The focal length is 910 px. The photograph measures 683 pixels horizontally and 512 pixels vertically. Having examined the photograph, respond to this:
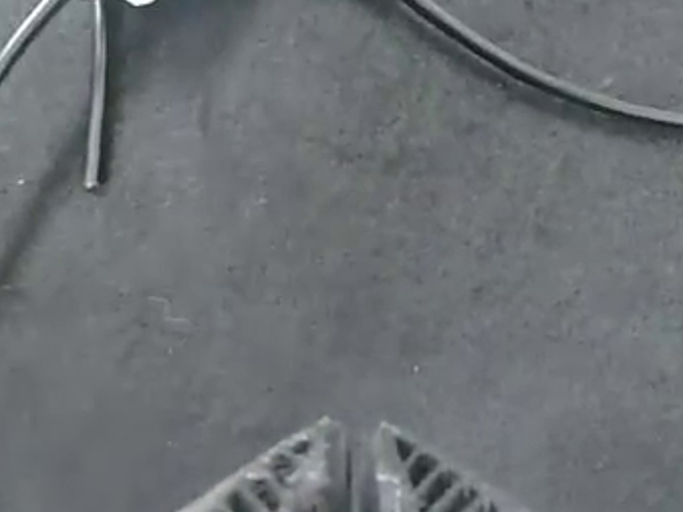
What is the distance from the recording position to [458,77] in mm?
214

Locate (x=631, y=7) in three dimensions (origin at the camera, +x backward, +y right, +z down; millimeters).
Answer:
(-217, 68, -59)

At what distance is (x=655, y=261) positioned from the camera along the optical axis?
0.662 ft

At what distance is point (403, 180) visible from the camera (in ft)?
0.69

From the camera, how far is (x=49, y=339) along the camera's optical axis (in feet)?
0.67

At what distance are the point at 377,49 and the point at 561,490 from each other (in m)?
0.11

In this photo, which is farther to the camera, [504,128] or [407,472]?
[504,128]

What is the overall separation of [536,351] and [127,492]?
93 mm

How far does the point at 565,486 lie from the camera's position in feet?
0.62

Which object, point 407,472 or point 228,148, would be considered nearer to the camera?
point 407,472

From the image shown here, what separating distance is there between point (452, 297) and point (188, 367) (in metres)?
0.06

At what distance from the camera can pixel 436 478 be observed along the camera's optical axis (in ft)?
0.37

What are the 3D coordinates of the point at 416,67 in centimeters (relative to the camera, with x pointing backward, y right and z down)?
(-21.5, 1.7, -4.3)

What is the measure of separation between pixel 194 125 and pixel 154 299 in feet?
0.13

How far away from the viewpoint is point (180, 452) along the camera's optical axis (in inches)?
7.72

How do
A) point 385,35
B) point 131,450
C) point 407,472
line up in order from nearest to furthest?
1. point 407,472
2. point 131,450
3. point 385,35

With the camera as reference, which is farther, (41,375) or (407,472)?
(41,375)

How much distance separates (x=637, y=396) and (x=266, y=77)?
110mm

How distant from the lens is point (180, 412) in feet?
0.65

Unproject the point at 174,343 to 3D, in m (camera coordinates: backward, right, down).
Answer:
(-0.202, -0.036, 0.019)

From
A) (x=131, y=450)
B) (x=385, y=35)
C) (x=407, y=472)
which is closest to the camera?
(x=407, y=472)

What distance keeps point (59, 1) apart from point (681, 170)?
143 mm

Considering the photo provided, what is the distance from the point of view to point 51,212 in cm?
21.0
